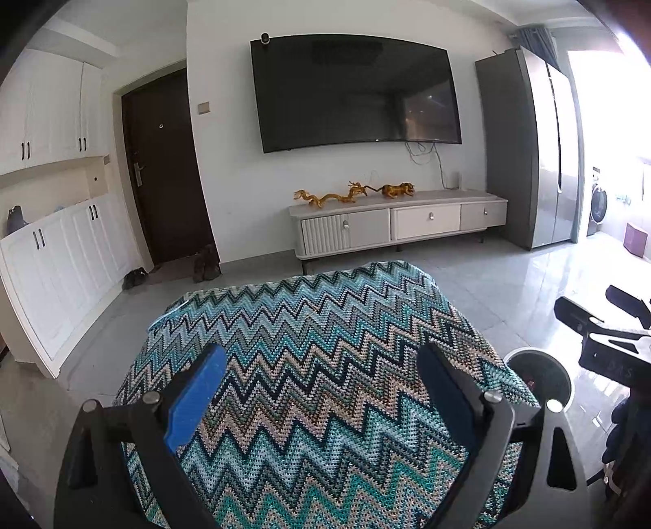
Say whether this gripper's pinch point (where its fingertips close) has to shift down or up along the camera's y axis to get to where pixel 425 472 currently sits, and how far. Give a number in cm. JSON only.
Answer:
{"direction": "down", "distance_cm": 16.3}

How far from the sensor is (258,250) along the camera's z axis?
1.823 metres

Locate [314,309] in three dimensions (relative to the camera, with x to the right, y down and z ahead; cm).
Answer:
(-1.4, 6.6, 46.5)

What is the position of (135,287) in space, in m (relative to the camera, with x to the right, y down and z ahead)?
(-1.759, 0.128, 1.872)

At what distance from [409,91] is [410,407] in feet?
6.536

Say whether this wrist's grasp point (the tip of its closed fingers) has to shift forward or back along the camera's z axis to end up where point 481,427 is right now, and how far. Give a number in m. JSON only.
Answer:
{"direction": "back", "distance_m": 0.076}

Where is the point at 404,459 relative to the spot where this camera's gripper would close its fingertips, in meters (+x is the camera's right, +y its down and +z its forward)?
(0.084, 0.155, 0.062)

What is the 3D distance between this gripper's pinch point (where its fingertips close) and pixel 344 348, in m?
0.246

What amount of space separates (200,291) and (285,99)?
4.649 ft

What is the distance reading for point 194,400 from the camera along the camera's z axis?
0.249ft

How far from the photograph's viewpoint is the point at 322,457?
211 mm

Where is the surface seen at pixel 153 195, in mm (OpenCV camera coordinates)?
(-1709, -799, 2023)

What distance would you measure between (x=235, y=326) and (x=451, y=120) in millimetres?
2106

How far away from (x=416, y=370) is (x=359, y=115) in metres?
1.703

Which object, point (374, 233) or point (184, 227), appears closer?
point (374, 233)

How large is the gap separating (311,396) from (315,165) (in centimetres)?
159.1

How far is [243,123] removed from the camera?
141.6 centimetres

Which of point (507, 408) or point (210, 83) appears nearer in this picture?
point (507, 408)

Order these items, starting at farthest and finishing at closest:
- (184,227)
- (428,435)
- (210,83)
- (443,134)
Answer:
1. (184,227)
2. (443,134)
3. (210,83)
4. (428,435)

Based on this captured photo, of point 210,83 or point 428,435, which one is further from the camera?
point 210,83

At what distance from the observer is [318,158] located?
62.38 inches

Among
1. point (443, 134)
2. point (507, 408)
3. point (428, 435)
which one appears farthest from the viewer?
point (443, 134)

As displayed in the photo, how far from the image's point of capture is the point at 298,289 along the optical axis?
0.529 metres

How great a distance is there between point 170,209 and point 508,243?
3.169 meters

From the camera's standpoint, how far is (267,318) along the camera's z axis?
17.97 inches

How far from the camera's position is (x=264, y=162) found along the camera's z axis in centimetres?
154.5

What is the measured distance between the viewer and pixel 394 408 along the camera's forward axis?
0.255 metres
